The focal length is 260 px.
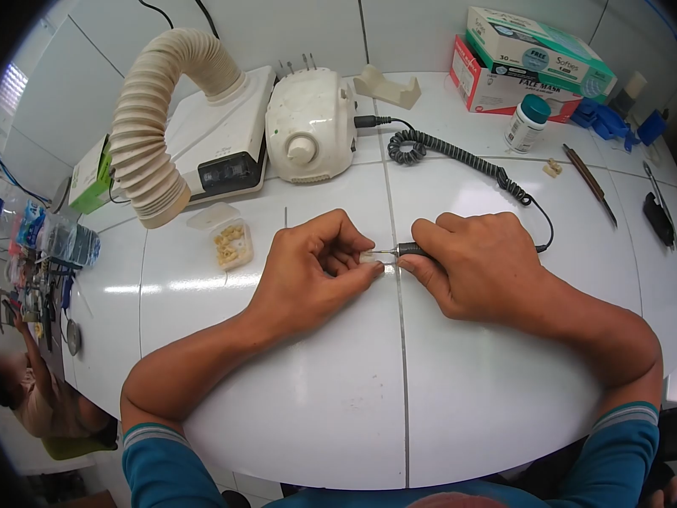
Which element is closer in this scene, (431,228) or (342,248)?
(431,228)

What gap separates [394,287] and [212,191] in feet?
0.814

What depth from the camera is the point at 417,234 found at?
0.767ft

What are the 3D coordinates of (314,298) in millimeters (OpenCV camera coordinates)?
(-20, 37, 217)

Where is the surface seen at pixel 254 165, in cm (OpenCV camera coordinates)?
(-10.0, -10.5, 28.6)

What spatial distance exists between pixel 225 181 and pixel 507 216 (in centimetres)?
30.8

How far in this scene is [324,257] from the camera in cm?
26.5

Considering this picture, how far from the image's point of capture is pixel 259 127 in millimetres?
290

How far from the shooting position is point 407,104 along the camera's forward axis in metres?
0.317

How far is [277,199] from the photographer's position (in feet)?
1.067

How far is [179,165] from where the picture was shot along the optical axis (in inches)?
11.23

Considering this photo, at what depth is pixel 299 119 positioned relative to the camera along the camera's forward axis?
0.835 ft

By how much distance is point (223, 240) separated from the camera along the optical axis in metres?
0.310

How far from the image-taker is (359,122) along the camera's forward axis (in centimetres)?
29.6

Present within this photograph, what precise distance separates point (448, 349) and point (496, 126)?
1.029 ft

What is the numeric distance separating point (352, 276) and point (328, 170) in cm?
13.3

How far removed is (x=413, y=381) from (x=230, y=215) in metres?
0.281

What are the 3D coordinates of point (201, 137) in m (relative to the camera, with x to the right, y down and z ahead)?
(-0.186, -0.157, 0.289)

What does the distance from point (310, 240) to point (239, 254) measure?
0.436 ft
